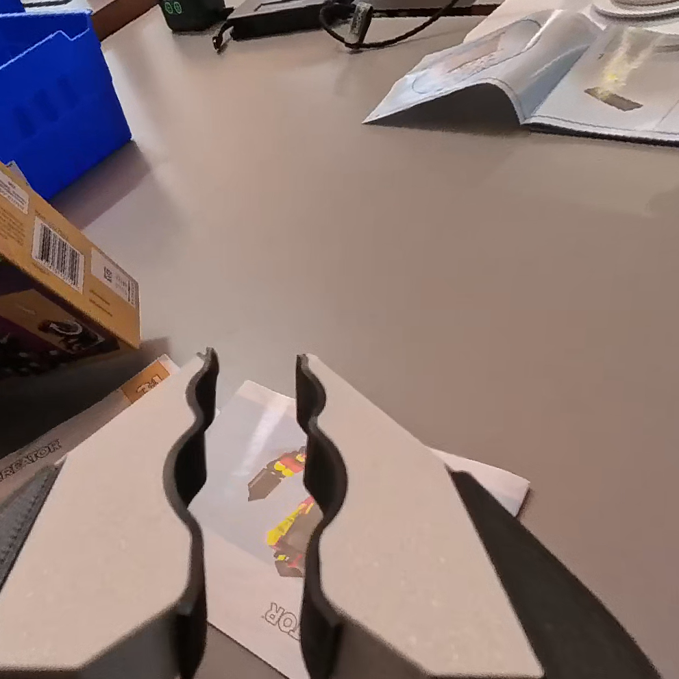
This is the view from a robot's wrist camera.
(1) Okay, how far behind the spot at pixel 73,324 does the spot at pixel 445,45 sit? I need it in millimeters. Leave out the unit.
Solution: 240
(2) Is it the spot at pixel 651,183 or the spot at pixel 653,477 that's farther from the camera?
Solution: spot at pixel 651,183
(3) Are the camera and the spot at pixel 214,558 less than 460 mm apart? Answer yes or no.
Solution: Yes.
(4) please estimate depth for the spot at pixel 431,505
I need it in millimeters. Leave out the unit.
Solution: 87
(5) Estimate the distance from the camera to the spot at pixel 84,593. I need it in millimeters. Leave out the unit.
Solution: 64
(6) Distance from the spot at pixel 214,558 to the spot at pixel 445,45? I need it in millimeters. Leave out the unit.
Solution: 448
